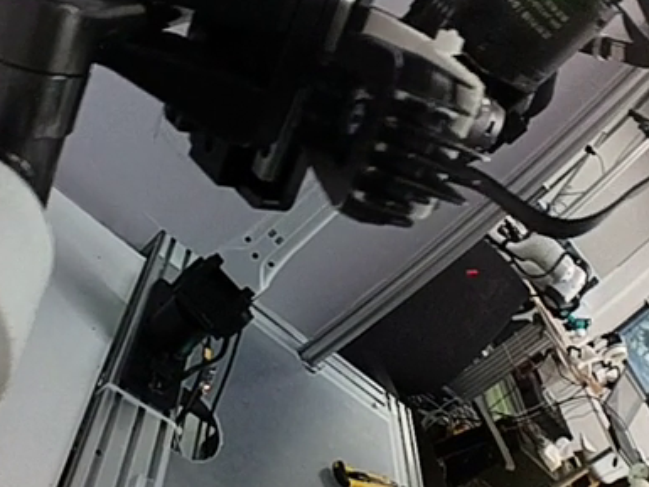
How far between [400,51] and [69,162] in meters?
0.717

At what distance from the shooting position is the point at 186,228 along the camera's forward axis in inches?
31.17

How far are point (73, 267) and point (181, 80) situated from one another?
55.8cm

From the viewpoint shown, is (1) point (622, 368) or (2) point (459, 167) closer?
(2) point (459, 167)

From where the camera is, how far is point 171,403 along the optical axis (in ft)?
1.995

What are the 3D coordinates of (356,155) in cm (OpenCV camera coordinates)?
(0.6, -1.7, 11.0)

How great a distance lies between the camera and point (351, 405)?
93.0 cm

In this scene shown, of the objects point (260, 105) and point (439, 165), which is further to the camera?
point (260, 105)

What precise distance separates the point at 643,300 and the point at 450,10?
5541mm

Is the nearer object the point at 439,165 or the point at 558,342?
the point at 439,165

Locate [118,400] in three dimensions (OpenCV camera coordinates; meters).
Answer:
(-0.210, 0.166, 0.556)

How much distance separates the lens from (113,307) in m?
0.660

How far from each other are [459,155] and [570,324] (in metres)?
3.327

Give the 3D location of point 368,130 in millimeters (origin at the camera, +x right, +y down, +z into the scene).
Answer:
(9, -21, 108)

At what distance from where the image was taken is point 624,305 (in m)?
4.879

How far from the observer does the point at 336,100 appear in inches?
5.21

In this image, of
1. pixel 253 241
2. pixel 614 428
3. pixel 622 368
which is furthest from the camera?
pixel 622 368

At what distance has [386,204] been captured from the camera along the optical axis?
0.111m

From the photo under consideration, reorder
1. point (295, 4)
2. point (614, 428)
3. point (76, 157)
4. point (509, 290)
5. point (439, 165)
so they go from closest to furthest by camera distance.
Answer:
point (439, 165), point (295, 4), point (76, 157), point (509, 290), point (614, 428)

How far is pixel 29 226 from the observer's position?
0.255 ft

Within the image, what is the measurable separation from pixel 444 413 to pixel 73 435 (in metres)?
2.390

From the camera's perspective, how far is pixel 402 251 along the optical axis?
33.26 inches

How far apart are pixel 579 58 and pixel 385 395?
67.3 centimetres
